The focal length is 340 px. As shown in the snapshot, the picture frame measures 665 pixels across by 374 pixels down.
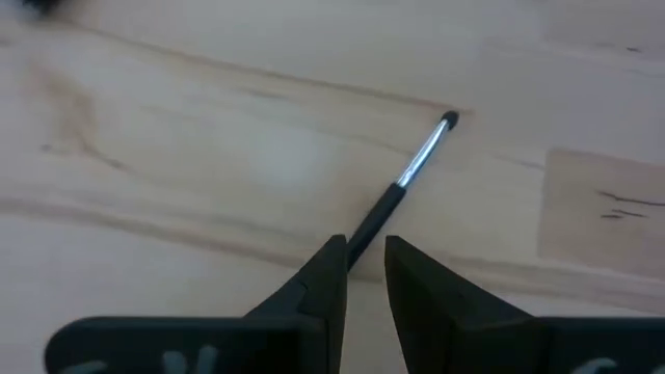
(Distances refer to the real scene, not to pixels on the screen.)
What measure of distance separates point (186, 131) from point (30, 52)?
2.91 inches

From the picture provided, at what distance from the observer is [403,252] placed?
0.299ft

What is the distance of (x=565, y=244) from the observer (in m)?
0.124

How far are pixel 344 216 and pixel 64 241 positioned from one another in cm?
10.6

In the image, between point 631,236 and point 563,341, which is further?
point 631,236

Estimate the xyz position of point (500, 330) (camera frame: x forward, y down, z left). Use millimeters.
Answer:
(45, 19, -22)

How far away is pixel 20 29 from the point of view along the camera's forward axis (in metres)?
0.137

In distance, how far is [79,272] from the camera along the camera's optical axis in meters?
0.124

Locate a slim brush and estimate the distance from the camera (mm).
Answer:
(391, 201), 126 mm

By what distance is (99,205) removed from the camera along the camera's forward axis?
0.128 meters

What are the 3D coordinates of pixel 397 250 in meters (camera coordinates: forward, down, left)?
(0.092, 0.017, -0.017)

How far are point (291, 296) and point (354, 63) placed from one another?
99 mm

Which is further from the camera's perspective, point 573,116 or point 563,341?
point 573,116

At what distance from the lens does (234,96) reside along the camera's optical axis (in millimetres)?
133

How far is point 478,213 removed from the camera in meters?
0.126

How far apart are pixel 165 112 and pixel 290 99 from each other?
49 millimetres

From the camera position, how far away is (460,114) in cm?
13.1
